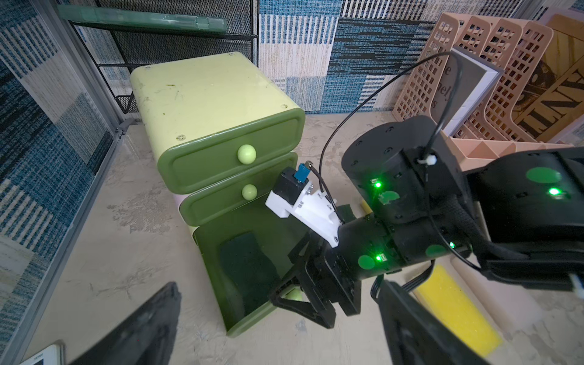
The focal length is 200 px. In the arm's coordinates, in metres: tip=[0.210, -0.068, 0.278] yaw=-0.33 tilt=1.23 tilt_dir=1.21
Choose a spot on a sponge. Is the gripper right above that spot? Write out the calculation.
Sponge: pixel (441, 295)
Going straight down, the gripper lands at: (267, 355)
Gap right in the image ≈ 0.282 m
Gap up in the image ≈ 0.070 m
Image right, in the arm's axes = (cos(yaw), sin(yaw)) = (cos(-0.33), sin(-0.33)) = (0.946, -0.324)
Image up, in the arm's axes = (-sin(yaw), cos(yaw)) = (0.324, 0.946)
Move = gap right · image right + gap up · image up = 0.282 · (0.946, -0.324) + 0.070 · (0.324, 0.946) = (0.289, -0.025) m
Goal = tip + move = (0.210, -0.068) + (0.289, -0.025) = (0.499, -0.093) m
Length of the move = √(0.289² + (-0.025)²) = 0.290 m
Lined up (within 0.02 m)? 0.290 ≥ 0.02, so no
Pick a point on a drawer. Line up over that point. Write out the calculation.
Drawer: pixel (220, 198)
Going straight down, the gripper lands at: (267, 355)
Gap right in the image ≈ -0.085 m
Gap up in the image ≈ 0.167 m
Image right, in the arm's axes = (cos(yaw), sin(yaw)) = (cos(-0.33), sin(-0.33)) = (0.946, -0.324)
Image up, in the arm's axes = (-sin(yaw), cos(yaw)) = (0.324, 0.946)
Move = gap right · image right + gap up · image up = -0.085 · (0.946, -0.324) + 0.167 · (0.324, 0.946) = (-0.026, 0.186) m
Goal = tip + move = (0.210, -0.068) + (-0.026, 0.186) = (0.184, 0.118) m
Length of the move = √((-0.026)² + 0.186²) = 0.188 m
Lined up before moving (within 0.02 m)? 0.188 ≥ 0.02, so no
